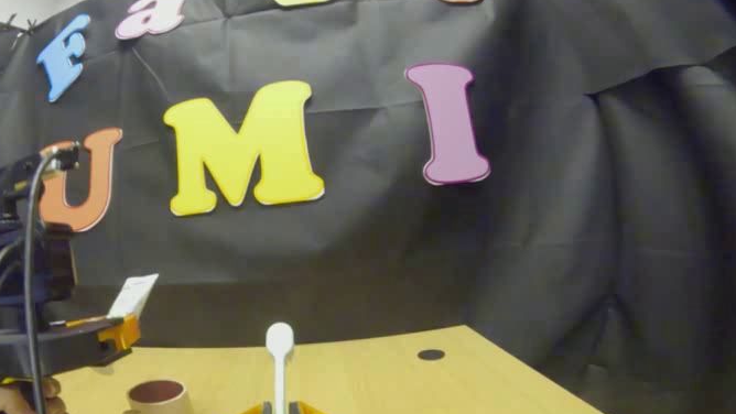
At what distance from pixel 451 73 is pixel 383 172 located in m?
0.299

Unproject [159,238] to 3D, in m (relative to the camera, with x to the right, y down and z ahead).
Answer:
(-0.496, 0.076, 0.740)

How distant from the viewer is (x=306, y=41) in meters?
0.815

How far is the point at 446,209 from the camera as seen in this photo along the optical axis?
745 mm

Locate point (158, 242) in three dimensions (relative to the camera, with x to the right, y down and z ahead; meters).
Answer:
(-0.499, 0.089, 0.738)

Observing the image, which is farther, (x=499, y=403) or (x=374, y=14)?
(x=374, y=14)

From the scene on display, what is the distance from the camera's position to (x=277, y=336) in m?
0.154

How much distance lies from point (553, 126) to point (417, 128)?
1.143ft

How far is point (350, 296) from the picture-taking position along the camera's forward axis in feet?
2.438

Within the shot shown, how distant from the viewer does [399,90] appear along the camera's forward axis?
77.1 centimetres

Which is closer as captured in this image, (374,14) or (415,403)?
(415,403)

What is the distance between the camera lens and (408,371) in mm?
538

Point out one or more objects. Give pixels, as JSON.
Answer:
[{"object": "toothbrush", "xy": [279, 394]}]

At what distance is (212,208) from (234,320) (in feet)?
0.989

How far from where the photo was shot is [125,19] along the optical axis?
32.76 inches

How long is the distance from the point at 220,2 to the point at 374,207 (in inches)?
32.58

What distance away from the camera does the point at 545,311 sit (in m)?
0.731

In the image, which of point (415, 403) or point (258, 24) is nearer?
point (415, 403)
